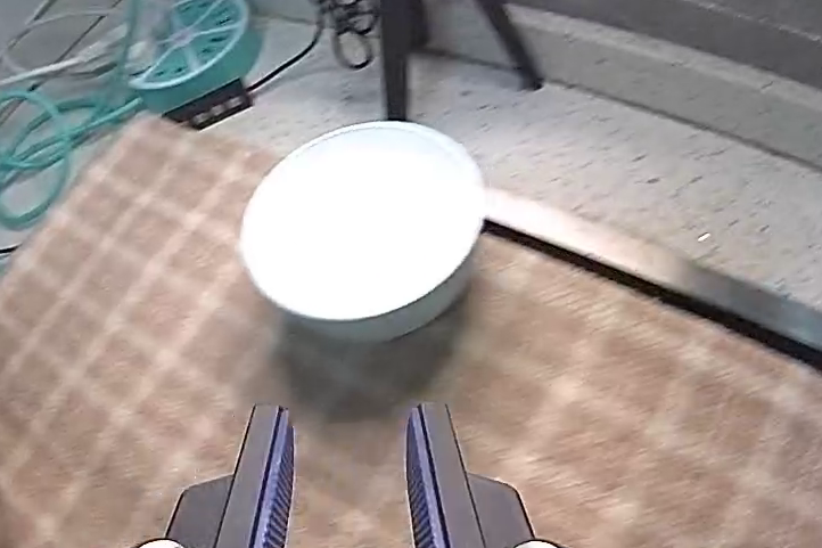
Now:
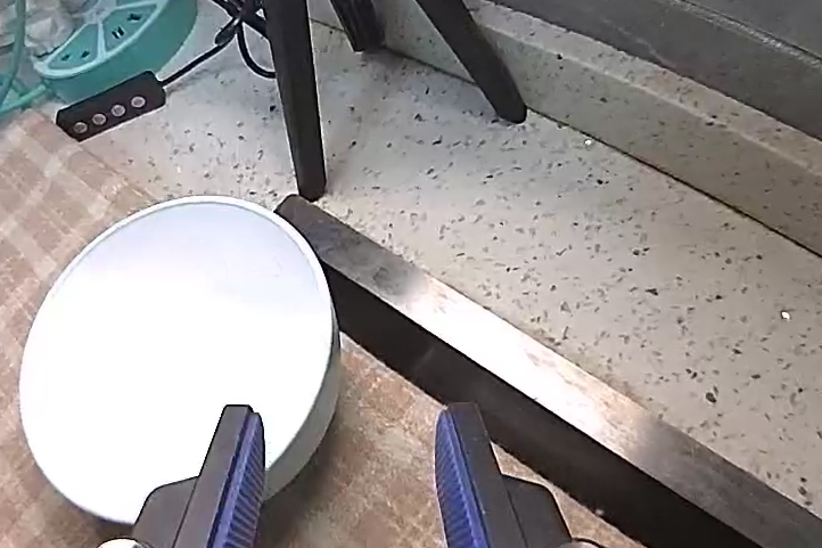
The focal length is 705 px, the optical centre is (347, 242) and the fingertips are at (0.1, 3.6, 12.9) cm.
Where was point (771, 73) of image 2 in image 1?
[710, 25]
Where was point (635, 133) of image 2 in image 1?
[623, 82]
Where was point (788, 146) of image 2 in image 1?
[726, 70]
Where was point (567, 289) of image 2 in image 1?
[596, 187]
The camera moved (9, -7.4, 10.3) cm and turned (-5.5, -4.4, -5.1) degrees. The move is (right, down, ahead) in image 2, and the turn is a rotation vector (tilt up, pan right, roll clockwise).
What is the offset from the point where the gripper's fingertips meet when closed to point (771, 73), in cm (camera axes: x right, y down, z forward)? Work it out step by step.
Match in image 1: (710, 25)
Lens distortion: too large to triangulate
Estimated depth ≈ 21.2 cm
Right of the camera ≈ 15.0 cm
Down from the camera ≈ -6.0 cm
From the fingertips = (right, down, depth) − fingertips = (15.0, -6.0, 21.2) − (0.1, 3.6, 12.9) = (14.9, -9.6, 8.3) cm
Would closing now pinch that exact spot? no
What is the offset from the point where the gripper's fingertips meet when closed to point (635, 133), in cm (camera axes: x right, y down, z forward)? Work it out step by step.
Match in image 1: (623, 82)
Lens distortion: too large to triangulate
Estimated depth ≈ 27.5 cm
Right of the camera ≈ 12.1 cm
Down from the camera ≈ -4.6 cm
From the fingertips = (right, down, depth) − fingertips = (12.1, -4.6, 27.5) − (0.1, 3.6, 12.9) = (12.0, -8.2, 14.6) cm
Would closing now pinch that exact spot? no
